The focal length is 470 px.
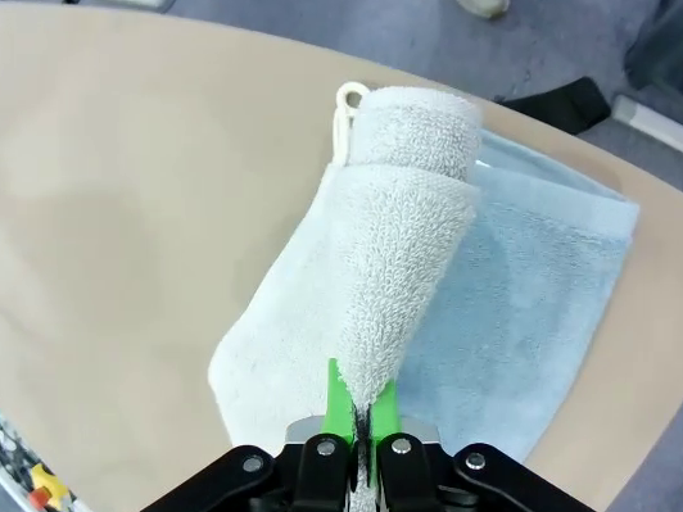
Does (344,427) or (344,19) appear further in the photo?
(344,19)

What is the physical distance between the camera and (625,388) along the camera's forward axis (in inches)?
9.57

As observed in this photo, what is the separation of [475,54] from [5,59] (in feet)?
3.300

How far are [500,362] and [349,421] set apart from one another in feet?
0.542

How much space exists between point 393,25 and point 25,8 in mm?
924

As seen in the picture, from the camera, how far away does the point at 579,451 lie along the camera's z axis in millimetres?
258

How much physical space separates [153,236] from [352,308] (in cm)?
29.1

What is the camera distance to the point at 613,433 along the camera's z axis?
0.814ft

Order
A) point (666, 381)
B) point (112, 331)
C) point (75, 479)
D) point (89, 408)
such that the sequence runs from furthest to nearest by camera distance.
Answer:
point (75, 479) > point (89, 408) > point (112, 331) > point (666, 381)

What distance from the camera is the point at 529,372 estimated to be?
0.246 meters

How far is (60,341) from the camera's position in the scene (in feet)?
1.494

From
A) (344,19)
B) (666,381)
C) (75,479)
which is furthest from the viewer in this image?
(344,19)

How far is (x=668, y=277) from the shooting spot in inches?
8.98

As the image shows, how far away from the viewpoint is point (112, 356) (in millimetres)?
417

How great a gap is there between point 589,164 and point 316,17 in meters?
1.169

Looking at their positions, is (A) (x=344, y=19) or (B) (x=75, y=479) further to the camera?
(A) (x=344, y=19)

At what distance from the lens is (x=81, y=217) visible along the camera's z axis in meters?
0.409

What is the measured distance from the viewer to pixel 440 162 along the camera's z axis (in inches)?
5.05

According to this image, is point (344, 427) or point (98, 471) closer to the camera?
point (344, 427)

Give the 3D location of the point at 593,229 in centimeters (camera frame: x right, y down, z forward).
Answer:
(13.3, -1.5, 22.1)

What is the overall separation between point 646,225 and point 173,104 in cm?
35.0

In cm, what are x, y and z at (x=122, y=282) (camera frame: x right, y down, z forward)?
(-20.1, 2.4, 39.5)

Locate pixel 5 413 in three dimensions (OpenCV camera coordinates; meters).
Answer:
(-0.530, 0.243, 0.566)
